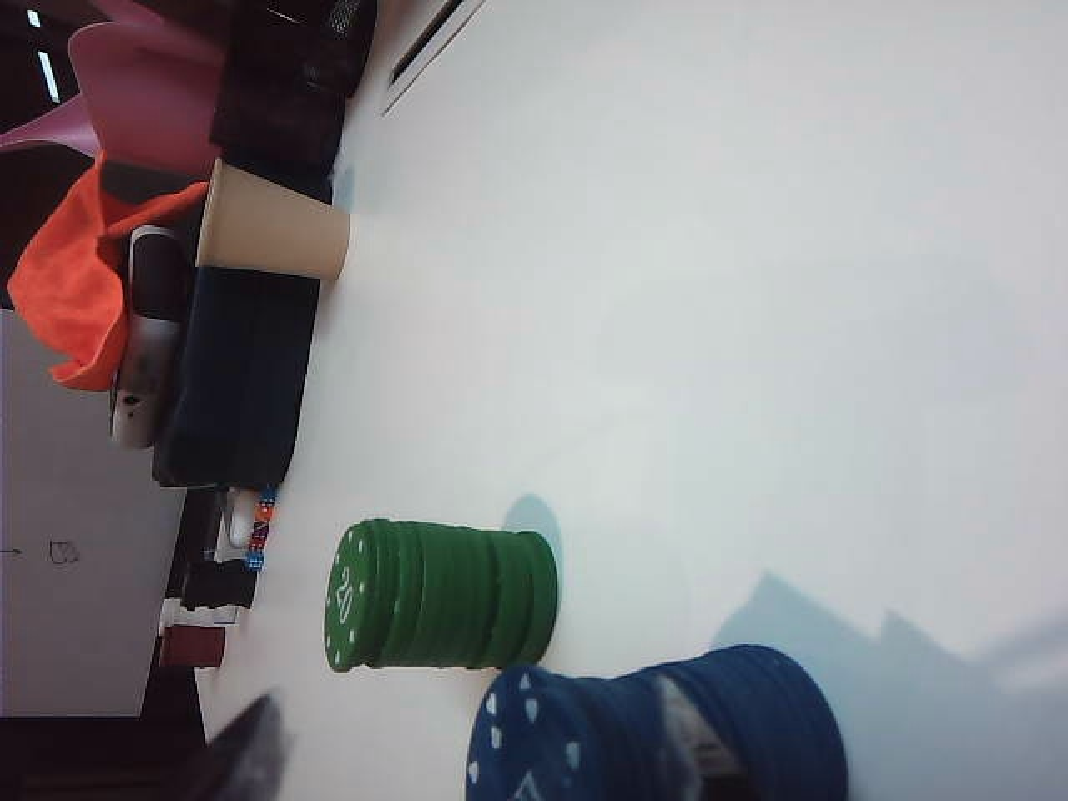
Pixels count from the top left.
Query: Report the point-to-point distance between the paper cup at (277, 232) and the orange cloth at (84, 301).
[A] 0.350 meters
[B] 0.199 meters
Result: B
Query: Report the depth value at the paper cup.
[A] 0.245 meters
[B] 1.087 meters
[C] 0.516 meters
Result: C
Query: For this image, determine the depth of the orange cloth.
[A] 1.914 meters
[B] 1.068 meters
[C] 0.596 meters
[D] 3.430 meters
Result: C
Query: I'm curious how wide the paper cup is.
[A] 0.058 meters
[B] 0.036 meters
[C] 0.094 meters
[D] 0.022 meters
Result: A
